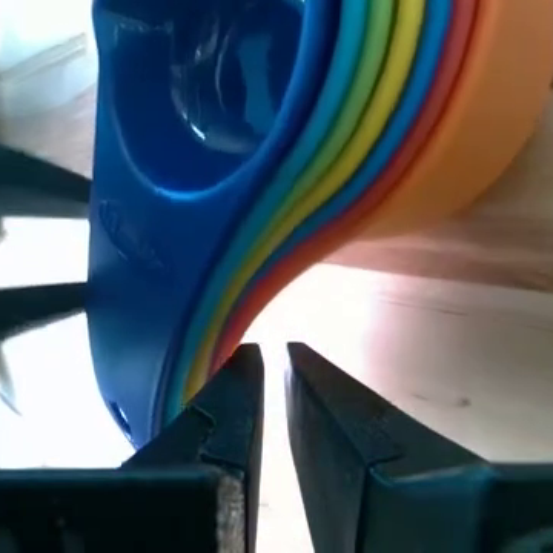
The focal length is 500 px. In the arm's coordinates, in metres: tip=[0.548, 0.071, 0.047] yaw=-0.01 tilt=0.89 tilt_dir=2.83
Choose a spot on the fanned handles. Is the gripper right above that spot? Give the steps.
Fanned handles: pixel (195, 361)
Going straight down, the gripper lands at: (392, 331)
Error right in the image ≈ -0.003 m
Error up in the image ≈ 0.003 m
Image right, in the arm's axes = (cos(yaw), sin(yaw)) = (cos(-0.01), sin(-0.01)) = (1.000, -0.010)
Image up, in the arm's axes = (-sin(yaw), cos(yaw)) = (0.010, 1.000)
Move = error right × image right + error up × image up = -0.003 × (1.000, -0.010) + 0.003 × (0.010, 1.000) = (-0.003, 0.003) m
Goal = tip + move = (0.548, 0.071) + (-0.003, 0.003) = (0.545, 0.074) m
Distance to move = √((-0.003)² + 0.003²) = 0.004 m
Lined up (within 0.02 m)? 0.004 < 0.02, so yes
